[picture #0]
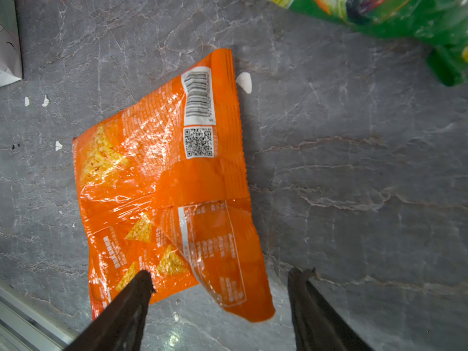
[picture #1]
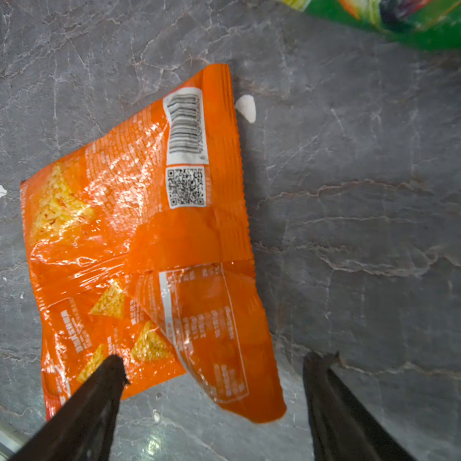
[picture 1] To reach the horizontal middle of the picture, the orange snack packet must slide right.
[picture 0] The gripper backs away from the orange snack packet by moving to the right.
